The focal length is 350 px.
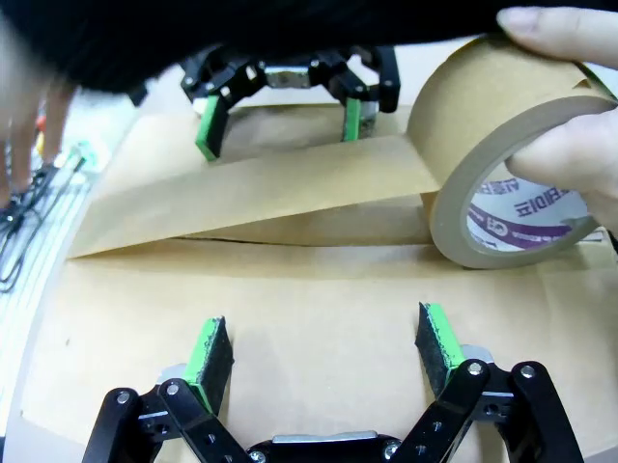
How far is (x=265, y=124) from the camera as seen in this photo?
0.788ft

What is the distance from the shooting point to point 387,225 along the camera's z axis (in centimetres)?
18.5

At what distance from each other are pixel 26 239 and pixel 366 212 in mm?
655

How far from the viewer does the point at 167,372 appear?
103 millimetres

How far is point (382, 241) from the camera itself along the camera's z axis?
18.0 cm

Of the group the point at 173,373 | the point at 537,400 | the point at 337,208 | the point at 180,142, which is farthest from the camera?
the point at 180,142

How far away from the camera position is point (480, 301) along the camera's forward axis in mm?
143

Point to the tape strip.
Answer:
(262, 193)

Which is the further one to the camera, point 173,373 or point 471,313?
point 471,313

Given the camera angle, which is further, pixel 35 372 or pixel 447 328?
pixel 35 372

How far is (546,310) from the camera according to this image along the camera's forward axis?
13.3 centimetres

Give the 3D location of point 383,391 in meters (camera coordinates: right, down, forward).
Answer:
(0.029, 0.059, 0.128)

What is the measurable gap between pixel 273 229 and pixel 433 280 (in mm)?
87

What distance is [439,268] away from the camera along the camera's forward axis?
16.9 centimetres

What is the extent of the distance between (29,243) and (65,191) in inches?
4.92

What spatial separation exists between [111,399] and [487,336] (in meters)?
0.141

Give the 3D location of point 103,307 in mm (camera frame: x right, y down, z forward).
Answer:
(-114, 37, 169)

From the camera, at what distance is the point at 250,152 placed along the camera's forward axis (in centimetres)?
22.5
